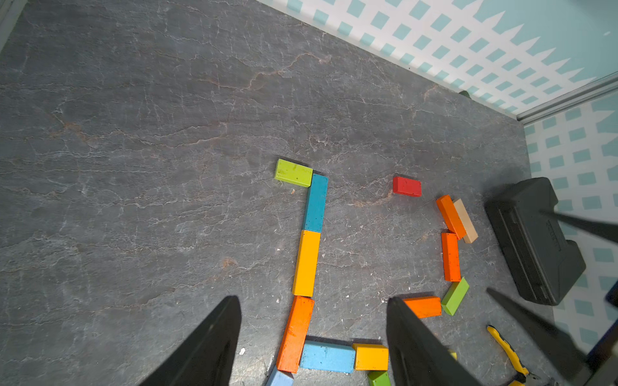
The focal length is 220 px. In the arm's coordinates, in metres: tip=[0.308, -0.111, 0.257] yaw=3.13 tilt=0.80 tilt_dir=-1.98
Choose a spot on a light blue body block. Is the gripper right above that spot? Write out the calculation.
Light blue body block: pixel (329, 357)
Spot straight below the gripper: (250, 265)
Offset right in the image ~ 0.118 m
Offset up in the image ~ -0.122 m
Image right, in the arm's axes = (cos(yaw), sin(yaw)) = (cos(3.13), sin(3.13)) = (-1.000, 0.012)
Image up, in the arm's axes = (-sin(yaw), cos(yaw)) = (-0.012, -1.000)
Move = offset right * image right + offset up * image up = 0.118 * (-1.000, 0.012) + (-0.122) * (-0.012, -1.000) = (-0.117, 0.123) m
New position = tip + move = (0.308, -0.111) + (-0.117, 0.123) = (0.191, 0.012) m
Length of the move = sqrt((-0.117)**2 + 0.123**2) = 0.170 m
Lined up (within 0.02 m)? 0.170 >= 0.02, so no
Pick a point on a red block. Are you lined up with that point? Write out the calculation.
Red block: pixel (406, 187)
Spot straight below the gripper: (250, 265)
Offset right in the image ~ 0.292 m
Offset up in the image ~ 0.132 m
Image right, in the arm's axes = (cos(yaw), sin(yaw)) = (cos(3.13), sin(3.13)) = (-1.000, 0.012)
Image up, in the arm's axes = (-sin(yaw), cos(yaw)) = (-0.012, -1.000)
Move = offset right * image right + offset up * image up = 0.292 * (-1.000, 0.012) + 0.132 * (-0.012, -1.000) = (-0.294, -0.128) m
New position = tip + move = (0.308, -0.111) + (-0.294, -0.128) = (0.014, -0.239) m
Length of the move = sqrt((-0.294)**2 + (-0.128)**2) = 0.321 m
Lined up (within 0.02 m)? 0.321 >= 0.02, so no
